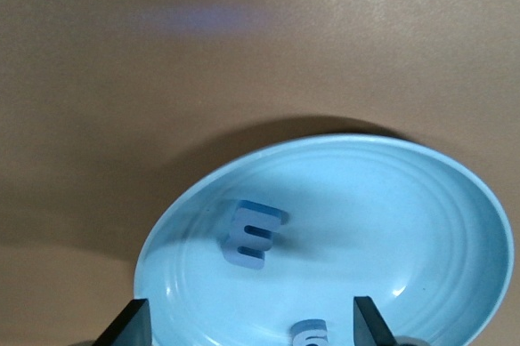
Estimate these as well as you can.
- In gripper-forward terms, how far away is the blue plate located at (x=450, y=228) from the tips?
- 0.026 m.
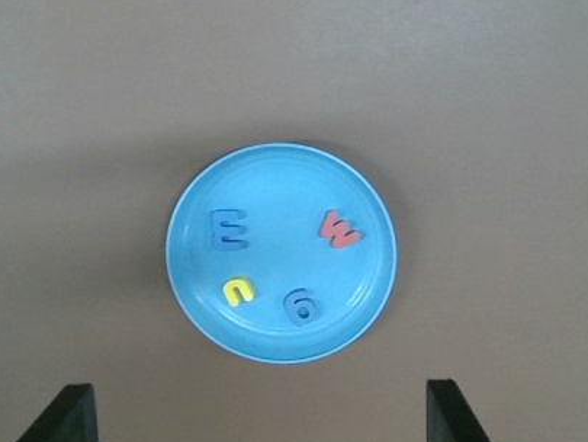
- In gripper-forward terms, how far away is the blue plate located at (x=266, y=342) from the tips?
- 0.334 m.
